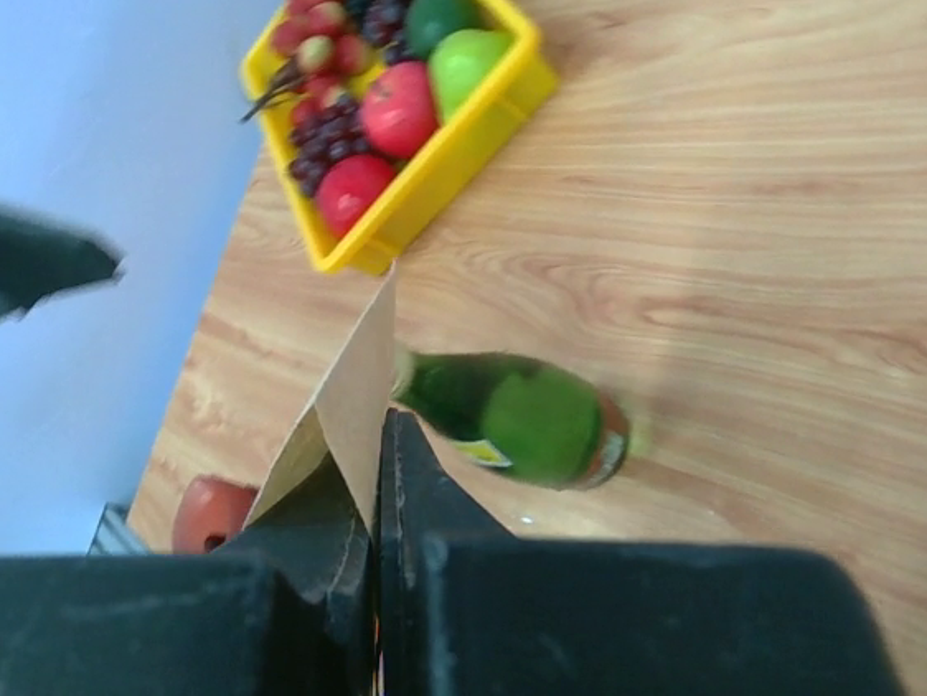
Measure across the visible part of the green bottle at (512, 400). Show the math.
Actual size ≈ 5.9 cm
Endpoints: (490, 468), (527, 359)
Size in the image = sqrt((527 - 490)^2 + (468 - 359)^2) = 115 px
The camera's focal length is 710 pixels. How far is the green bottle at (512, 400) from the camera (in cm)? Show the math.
Depth = focal length * actual size / size in the image = 710 * 5.9 / 115 = 36.4 cm
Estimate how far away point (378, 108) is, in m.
0.58
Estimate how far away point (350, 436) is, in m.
0.11
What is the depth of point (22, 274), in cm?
21.8
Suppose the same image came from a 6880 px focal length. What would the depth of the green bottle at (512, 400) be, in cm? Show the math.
Depth = focal length * actual size / size in the image = 6880 * 5.9 / 115 = 353.0 cm
